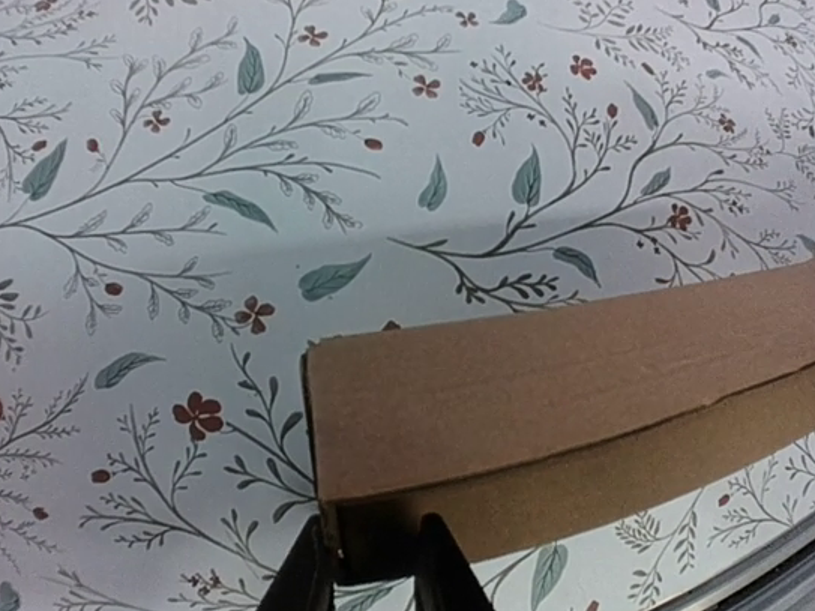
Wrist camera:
Should the operator aim the camera further left or right to frame the cardboard located at x=535, y=428 in the middle?
Answer:
Right
If the white floral-printed table cover located at x=201, y=147 were knocked straight sideways toward the farther of the photo's left and right edges, which edge would it head for, left or right?
Answer:
Right
Which half of the frame is the worse place to drop a tool that must not touch the part of the white floral-printed table cover located at x=201, y=147, left or right?
Answer:
Left
